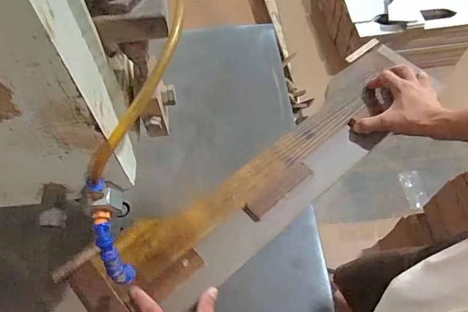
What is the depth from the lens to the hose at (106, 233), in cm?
32.5
